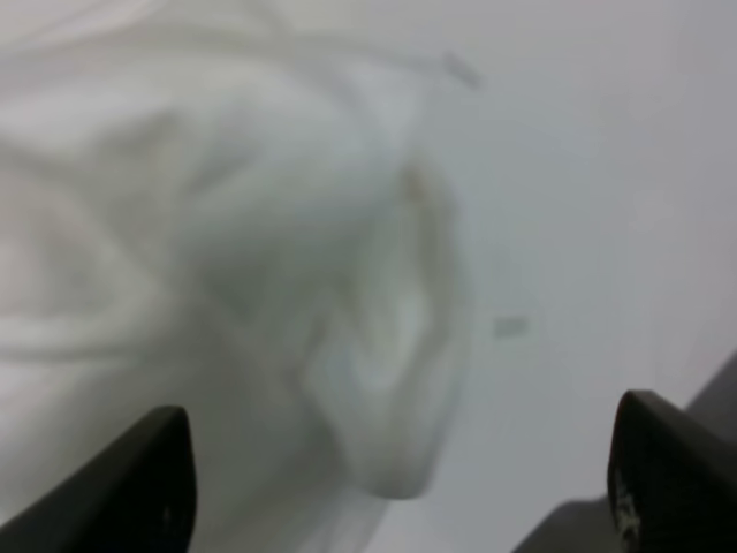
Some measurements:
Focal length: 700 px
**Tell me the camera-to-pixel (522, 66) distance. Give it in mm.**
419 millimetres

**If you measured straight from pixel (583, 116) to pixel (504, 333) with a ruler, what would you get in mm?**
160 millimetres

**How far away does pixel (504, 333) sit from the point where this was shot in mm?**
380 millimetres

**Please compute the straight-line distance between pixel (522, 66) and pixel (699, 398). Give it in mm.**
247 millimetres

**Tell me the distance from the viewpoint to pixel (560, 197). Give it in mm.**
426 millimetres

